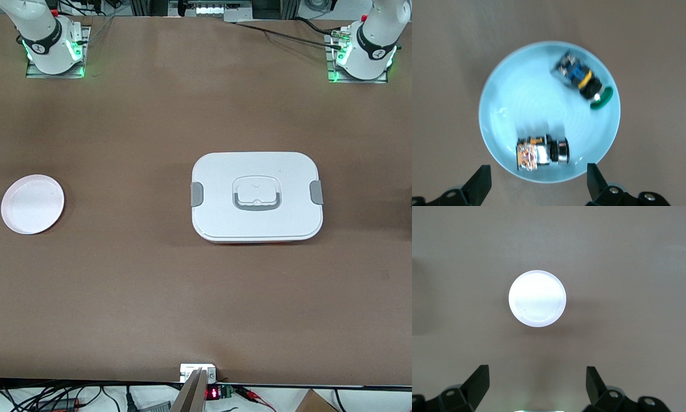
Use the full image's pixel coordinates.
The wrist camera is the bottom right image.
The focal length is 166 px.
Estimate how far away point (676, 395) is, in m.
0.642
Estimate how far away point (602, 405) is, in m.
0.094
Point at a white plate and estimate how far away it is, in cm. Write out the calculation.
Pixel: (537, 298)
Opposite edges: (517, 278), (557, 319)
Apparent span = sqrt((557 - 517)^2 + (319 - 278)^2) = 57 px
Real span ≈ 18.7 cm
Depth = focal length * real span / apparent span = 166 * 18.7 / 57 = 54.5 cm
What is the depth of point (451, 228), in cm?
49.9
